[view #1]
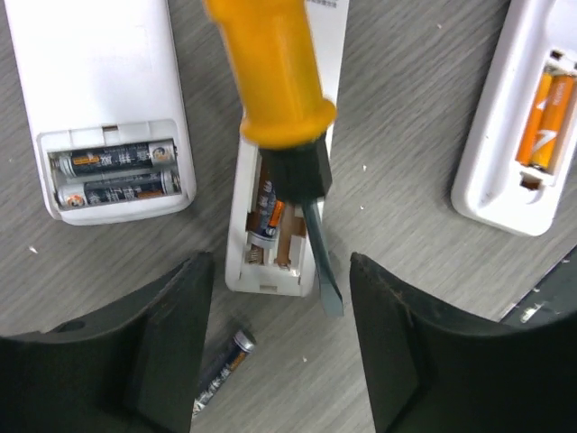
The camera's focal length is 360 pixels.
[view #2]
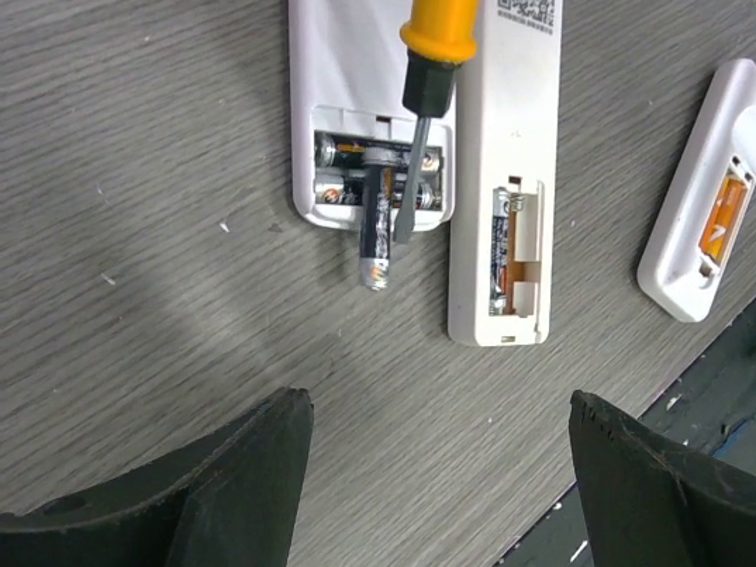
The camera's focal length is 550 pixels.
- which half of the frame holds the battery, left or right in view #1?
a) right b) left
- b) left
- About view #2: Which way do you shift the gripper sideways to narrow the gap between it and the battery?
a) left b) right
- b) right
